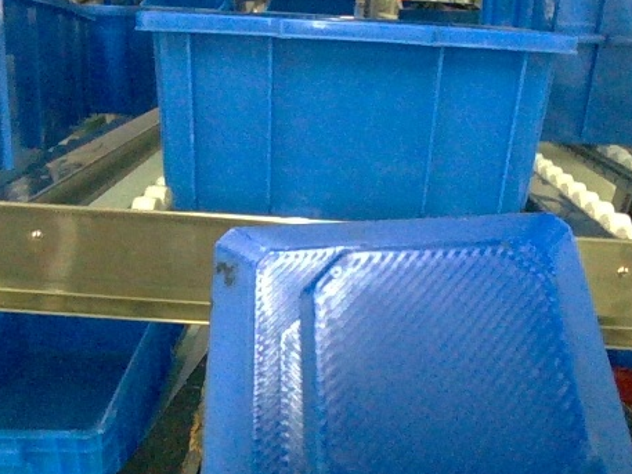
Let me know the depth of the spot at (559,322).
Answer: That's 6.5cm.
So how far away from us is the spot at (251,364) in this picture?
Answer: About 6.5cm.
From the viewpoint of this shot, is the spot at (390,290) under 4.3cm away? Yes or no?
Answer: no
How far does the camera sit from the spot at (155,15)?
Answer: About 41.2cm from the camera.
